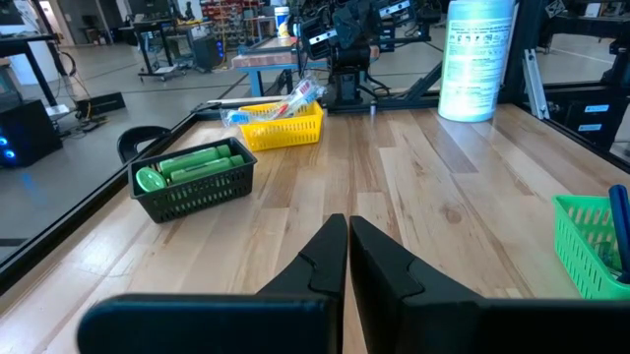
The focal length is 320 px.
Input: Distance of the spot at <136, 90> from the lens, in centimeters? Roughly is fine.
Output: In camera coordinates, the spot at <136, 90> has a depth of 464 centimeters.
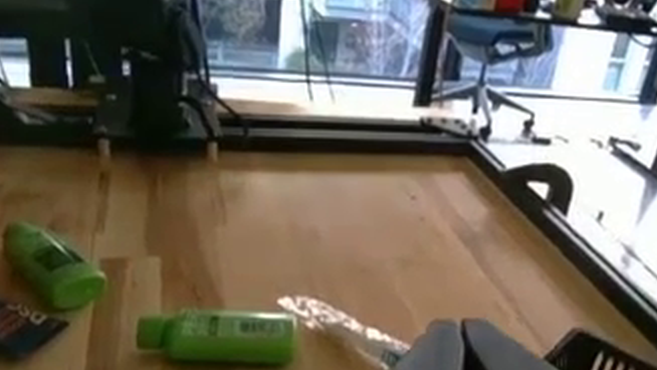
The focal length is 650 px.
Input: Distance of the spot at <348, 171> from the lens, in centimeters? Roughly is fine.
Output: In camera coordinates, the spot at <348, 171> has a depth of 72 centimeters.
